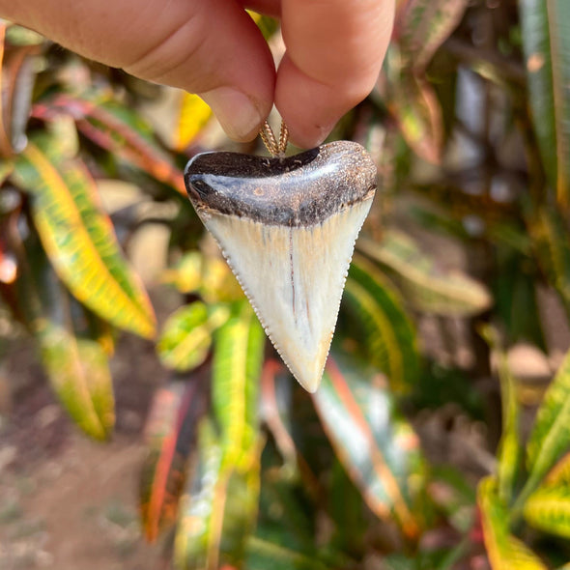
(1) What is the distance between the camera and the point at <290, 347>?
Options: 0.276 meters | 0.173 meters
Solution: 0.173 meters
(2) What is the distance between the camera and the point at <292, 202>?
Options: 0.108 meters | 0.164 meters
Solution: 0.164 meters
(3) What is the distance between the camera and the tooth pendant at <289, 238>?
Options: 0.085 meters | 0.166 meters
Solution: 0.166 meters
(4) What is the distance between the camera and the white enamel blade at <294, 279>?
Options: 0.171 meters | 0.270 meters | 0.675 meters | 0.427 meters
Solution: 0.171 meters
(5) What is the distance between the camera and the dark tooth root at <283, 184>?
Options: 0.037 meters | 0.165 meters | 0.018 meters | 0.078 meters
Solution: 0.165 meters
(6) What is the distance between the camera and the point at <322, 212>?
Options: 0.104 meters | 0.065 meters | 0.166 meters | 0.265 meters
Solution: 0.166 meters
